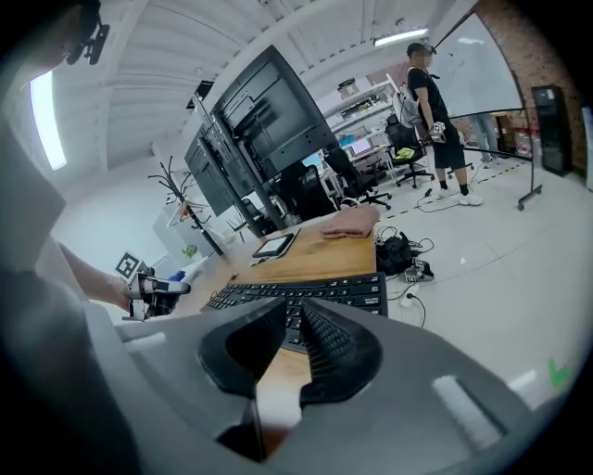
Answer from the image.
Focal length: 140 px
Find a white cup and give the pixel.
I can't find the white cup in this picture.
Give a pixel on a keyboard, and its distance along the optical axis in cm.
(306, 292), 23 centimeters
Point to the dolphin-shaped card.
There isn't a dolphin-shaped card in this view.
